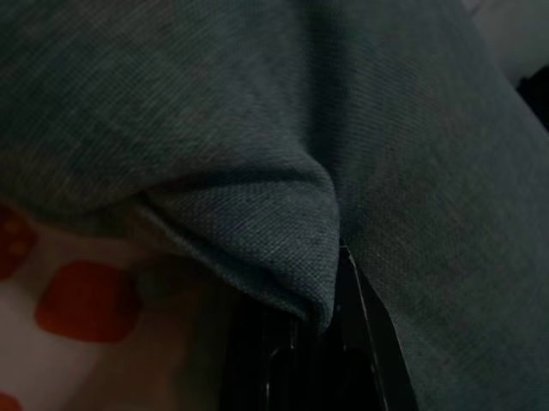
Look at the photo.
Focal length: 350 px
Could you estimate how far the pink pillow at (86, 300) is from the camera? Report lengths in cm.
9.1 cm
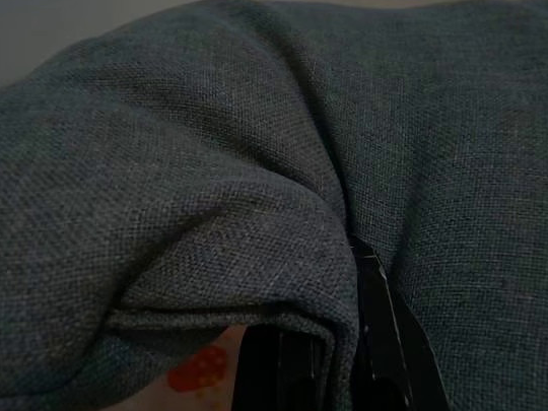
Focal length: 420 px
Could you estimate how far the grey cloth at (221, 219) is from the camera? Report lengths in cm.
6.5 cm
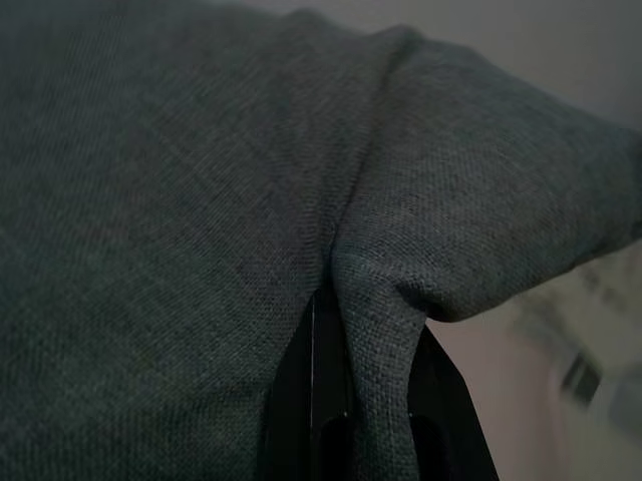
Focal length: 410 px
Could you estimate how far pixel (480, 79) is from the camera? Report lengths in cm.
11.8 cm
